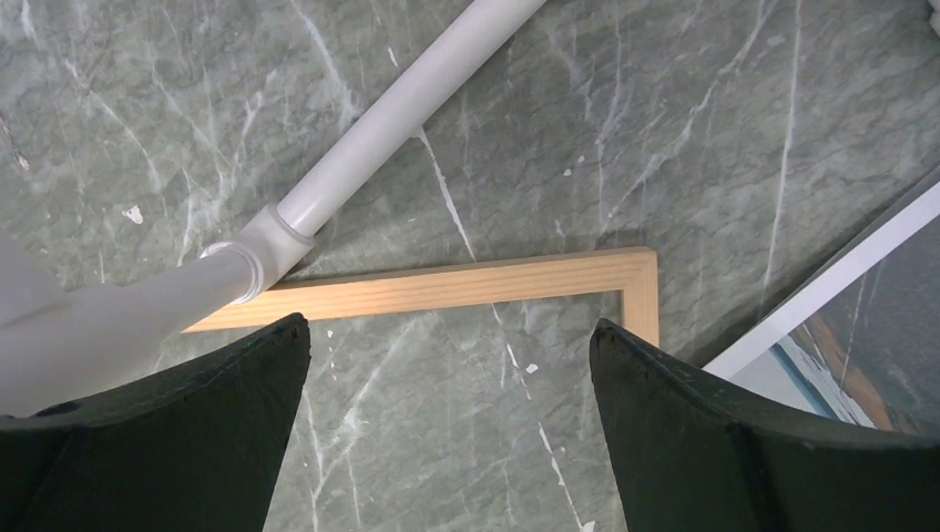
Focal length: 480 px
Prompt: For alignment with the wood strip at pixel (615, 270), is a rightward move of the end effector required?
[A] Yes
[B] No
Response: [A]

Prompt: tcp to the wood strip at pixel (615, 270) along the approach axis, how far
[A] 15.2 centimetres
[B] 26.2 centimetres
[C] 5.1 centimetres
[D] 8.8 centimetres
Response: [D]

